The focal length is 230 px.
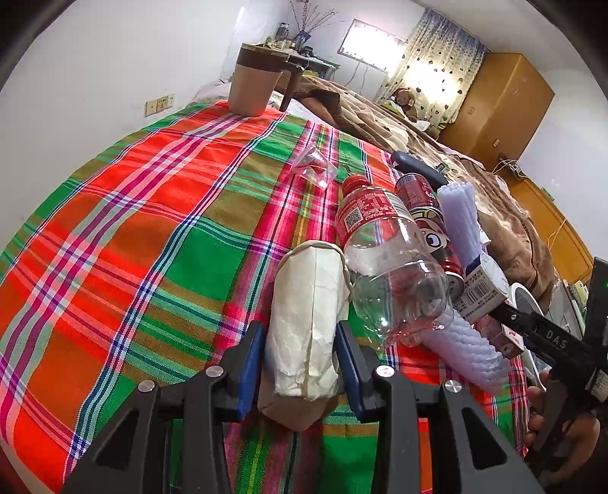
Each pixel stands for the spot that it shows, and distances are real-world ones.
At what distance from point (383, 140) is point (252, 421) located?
83.9 centimetres

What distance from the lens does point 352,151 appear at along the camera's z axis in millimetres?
353

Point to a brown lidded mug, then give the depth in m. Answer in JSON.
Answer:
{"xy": [254, 80], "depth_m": 0.283}

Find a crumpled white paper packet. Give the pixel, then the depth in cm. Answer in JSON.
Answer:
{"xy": [307, 322], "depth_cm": 10.0}

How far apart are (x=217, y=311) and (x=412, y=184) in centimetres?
24.7

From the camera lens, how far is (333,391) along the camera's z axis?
0.086 metres

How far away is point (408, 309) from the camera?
11.4 cm

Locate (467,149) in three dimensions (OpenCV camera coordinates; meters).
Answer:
(1.537, -1.083, 1.549)

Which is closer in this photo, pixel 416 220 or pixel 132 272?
pixel 132 272

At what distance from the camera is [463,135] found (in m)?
1.633

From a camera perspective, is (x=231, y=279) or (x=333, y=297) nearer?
(x=333, y=297)

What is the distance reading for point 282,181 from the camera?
0.222m

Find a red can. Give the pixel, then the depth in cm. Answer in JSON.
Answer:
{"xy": [429, 224], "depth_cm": 18.0}

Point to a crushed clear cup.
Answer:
(313, 167)

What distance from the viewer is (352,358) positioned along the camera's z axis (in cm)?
8.5

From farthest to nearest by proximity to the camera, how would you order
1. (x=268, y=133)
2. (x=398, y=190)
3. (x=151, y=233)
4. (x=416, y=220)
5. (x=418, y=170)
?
(x=418, y=170) > (x=268, y=133) > (x=398, y=190) > (x=416, y=220) > (x=151, y=233)

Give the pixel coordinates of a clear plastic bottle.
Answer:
(383, 258)

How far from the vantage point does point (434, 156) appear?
1.052 m

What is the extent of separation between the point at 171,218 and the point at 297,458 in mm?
169

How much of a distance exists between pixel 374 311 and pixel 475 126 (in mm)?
2457

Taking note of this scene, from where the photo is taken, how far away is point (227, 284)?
5.30 inches

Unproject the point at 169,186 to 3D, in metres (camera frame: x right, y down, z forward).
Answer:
(-0.112, -0.068, 0.168)

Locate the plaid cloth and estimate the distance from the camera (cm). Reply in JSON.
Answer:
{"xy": [152, 212], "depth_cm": 14.6}
